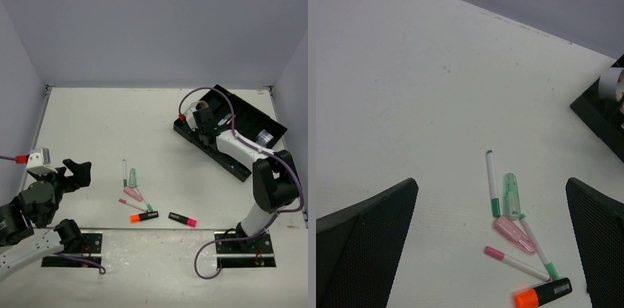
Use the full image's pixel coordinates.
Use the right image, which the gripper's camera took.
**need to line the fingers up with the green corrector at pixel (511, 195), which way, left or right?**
Right

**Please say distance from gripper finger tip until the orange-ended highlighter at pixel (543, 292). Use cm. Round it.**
Roughly 31 centimeters

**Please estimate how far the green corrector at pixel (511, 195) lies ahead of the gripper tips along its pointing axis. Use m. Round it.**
Roughly 0.16 meters

